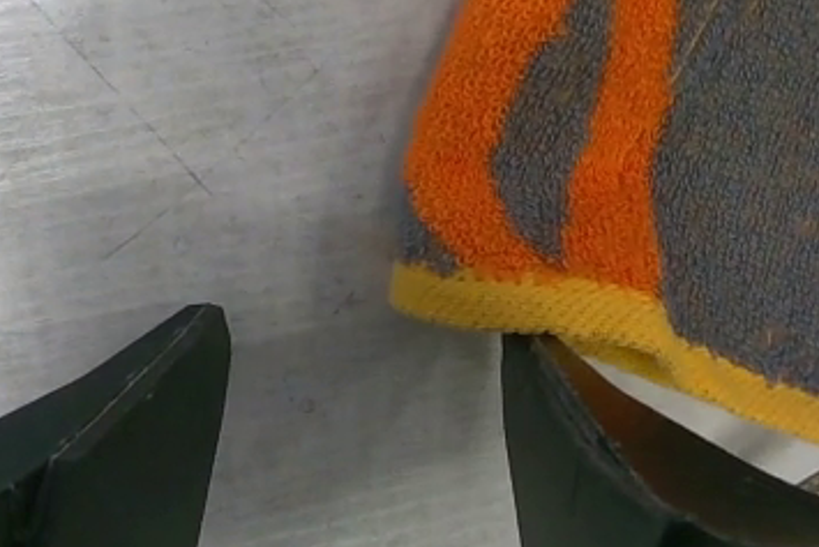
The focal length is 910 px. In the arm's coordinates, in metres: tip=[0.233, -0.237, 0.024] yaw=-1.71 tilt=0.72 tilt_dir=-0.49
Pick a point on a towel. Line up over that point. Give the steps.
Towel: pixel (771, 79)
Where the gripper would land: (345, 313)
Offset right in the picture ≈ 0.072 m
Offset up in the picture ≈ 0.040 m
Picture right, in the arm's axes = (cos(yaw), sin(yaw)) = (cos(-1.71), sin(-1.71)) = (-0.139, -0.990)
Picture up, in the arm's axes = (-sin(yaw), cos(yaw)) = (0.990, -0.139)
Move = offset right × picture right + offset up × picture up = 0.072 × (-0.139, -0.990) + 0.040 × (0.990, -0.139) = (0.030, -0.077) m
New position = tip + move = (0.233, -0.237) + (0.030, -0.077) = (0.263, -0.314) m
Length of the move = √(0.030² + (-0.077)²) = 0.083 m
Lined up before the move (within 0.02 m)? 0.083 ≥ 0.02, so no
